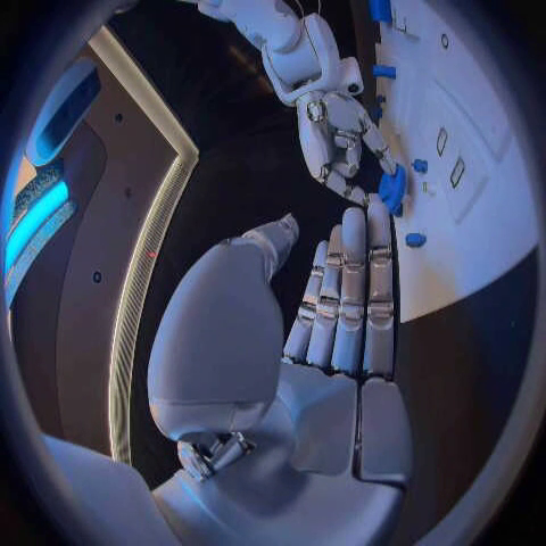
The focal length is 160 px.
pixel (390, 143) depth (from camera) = 21.8 centimetres
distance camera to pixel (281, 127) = 93.9 centimetres
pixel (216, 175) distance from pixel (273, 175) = 55.7 centimetres
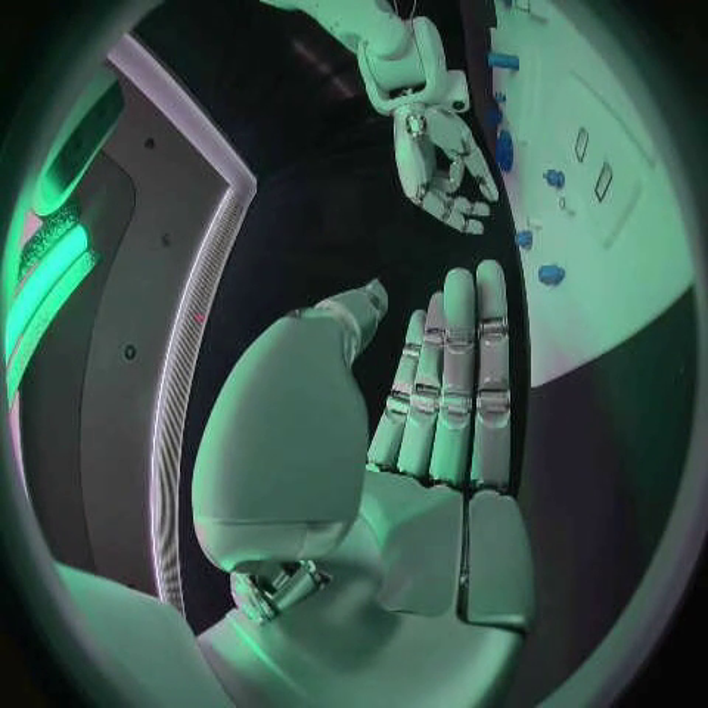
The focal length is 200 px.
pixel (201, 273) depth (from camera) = 105.2 centimetres
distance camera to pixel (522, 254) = 20.5 centimetres
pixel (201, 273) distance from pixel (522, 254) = 155.4 centimetres
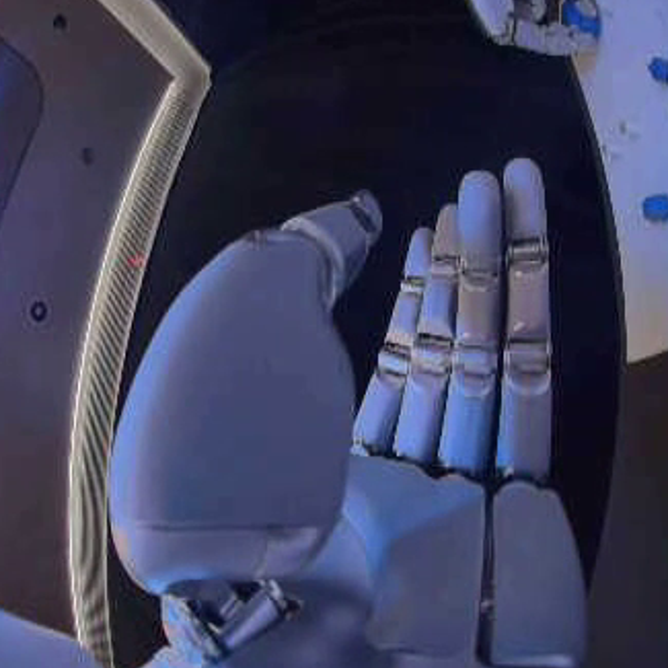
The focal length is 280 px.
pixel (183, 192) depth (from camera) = 113.1 centimetres
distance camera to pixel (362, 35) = 73.9 centimetres
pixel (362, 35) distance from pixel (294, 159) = 45.3 centimetres
